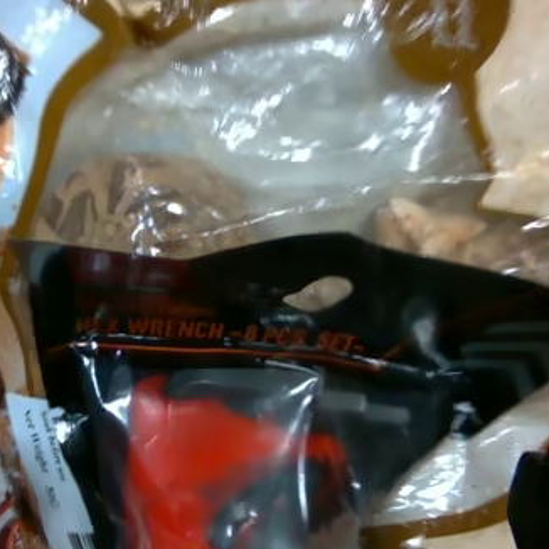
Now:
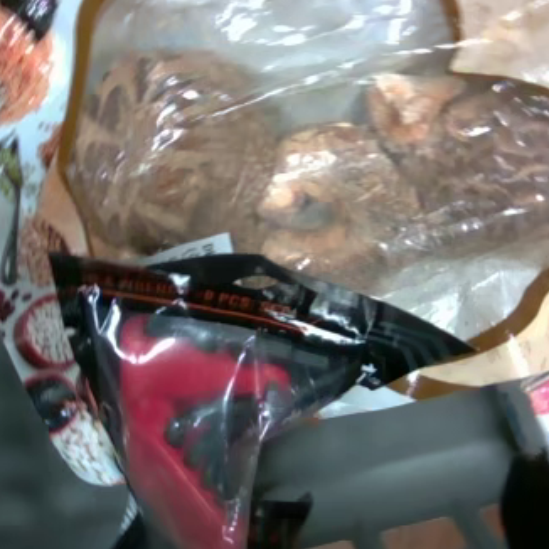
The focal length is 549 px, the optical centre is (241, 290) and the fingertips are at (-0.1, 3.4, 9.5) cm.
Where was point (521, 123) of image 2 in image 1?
out of view
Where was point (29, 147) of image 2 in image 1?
out of view
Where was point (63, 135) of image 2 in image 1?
[10, 242]
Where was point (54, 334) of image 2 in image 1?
out of view
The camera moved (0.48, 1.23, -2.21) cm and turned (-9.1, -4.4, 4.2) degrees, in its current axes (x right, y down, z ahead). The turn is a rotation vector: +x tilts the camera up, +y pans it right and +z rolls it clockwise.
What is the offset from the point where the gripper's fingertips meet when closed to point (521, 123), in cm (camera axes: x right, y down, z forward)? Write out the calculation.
Same point in image 1: out of view, so can't triangulate
Depth ≈ 12.1 cm
Right of the camera = (x − centre x) × depth / focal length = (521 − 241) × 12.1 / 549 = 6.2 cm
Down from the camera = (y − centre y) × depth / focal length = (123 − 290) × 12.1 / 549 = -3.7 cm
From the fingertips = (right, down, depth) − fingertips = (6.2, -3.7, 12.1) − (-0.1, 3.4, 9.5) = (6.3, -7.1, 2.6) cm
Would closing now pinch that exact spot? no
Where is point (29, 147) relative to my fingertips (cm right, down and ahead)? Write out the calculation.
Same point in image 1: out of view, so can't triangulate
Depth ≈ 11.5 cm
Right of the camera = (x − centre x) × depth / focal length = (29 − 241) × 11.5 / 549 = -4.4 cm
Down from the camera = (y − centre y) × depth / focal length = (147 − 290) × 11.5 / 549 = -3.0 cm
From the fingertips = (right, down, depth) − fingertips = (-4.4, -3.0, 11.5) − (-0.1, 3.4, 9.5) = (-4.3, -6.4, 2.0) cm
Would closing now pinch that exact spot? no
